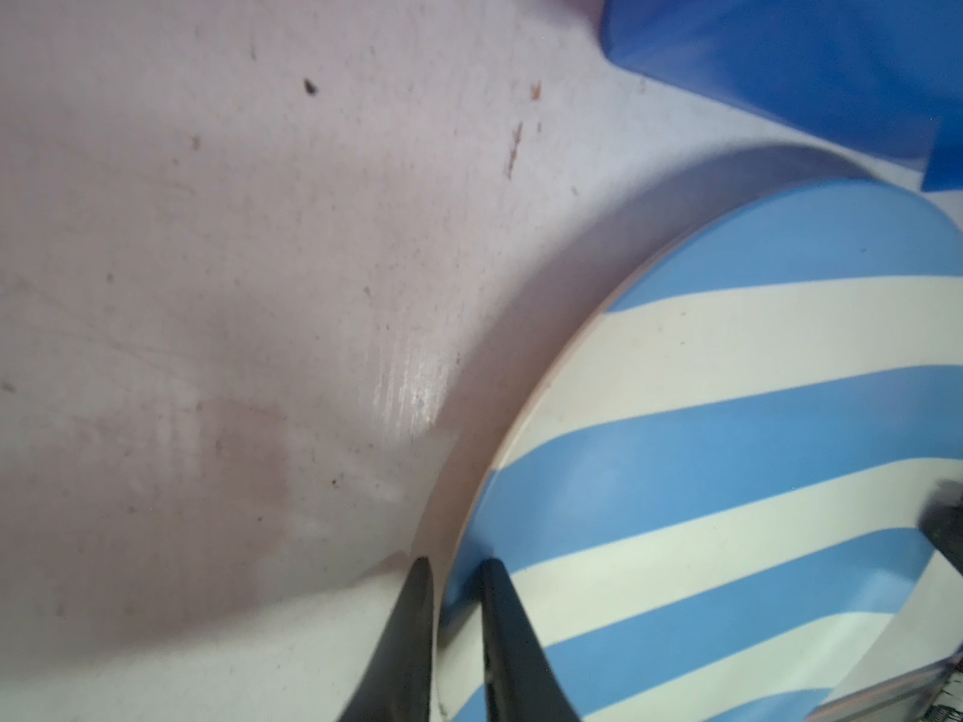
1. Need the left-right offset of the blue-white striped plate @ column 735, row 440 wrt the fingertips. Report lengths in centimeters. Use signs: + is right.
+7.6
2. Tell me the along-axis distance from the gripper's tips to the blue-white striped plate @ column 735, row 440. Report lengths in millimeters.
26
